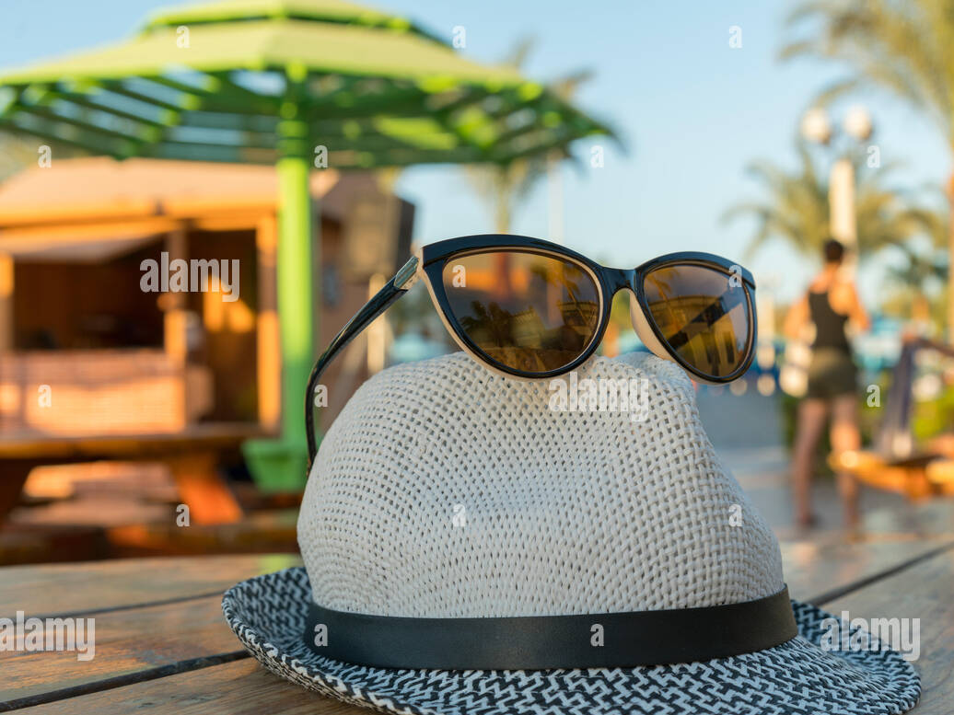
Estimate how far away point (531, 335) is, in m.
0.892
